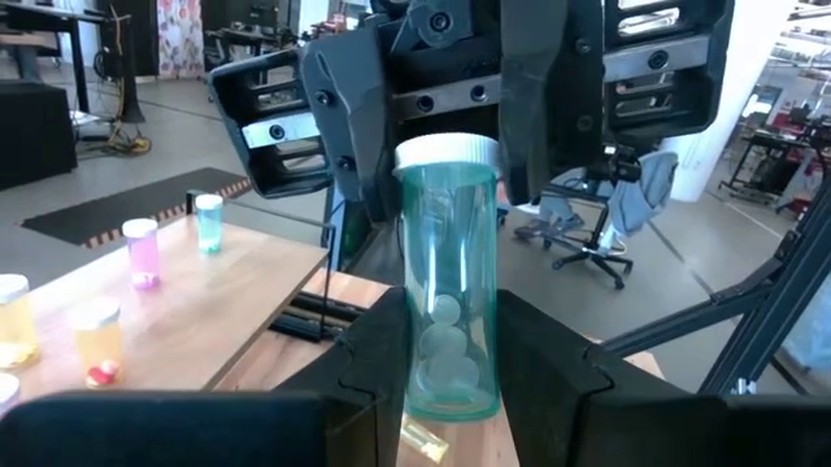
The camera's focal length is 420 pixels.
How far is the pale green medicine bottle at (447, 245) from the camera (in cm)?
9.7
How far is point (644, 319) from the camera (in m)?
2.539
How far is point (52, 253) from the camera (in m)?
2.080
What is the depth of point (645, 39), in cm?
14.8
